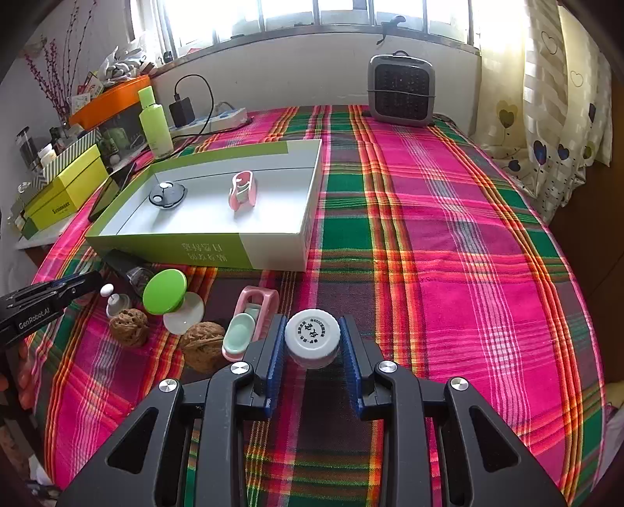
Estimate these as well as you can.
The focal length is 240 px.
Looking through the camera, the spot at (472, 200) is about 8.0 in away.
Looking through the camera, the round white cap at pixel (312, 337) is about 4.3 in away.
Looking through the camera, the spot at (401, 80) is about 11.5 in away.
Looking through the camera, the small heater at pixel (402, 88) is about 11.9 in away.
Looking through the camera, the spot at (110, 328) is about 4.6 in away.
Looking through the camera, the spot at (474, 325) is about 4.8 in away.
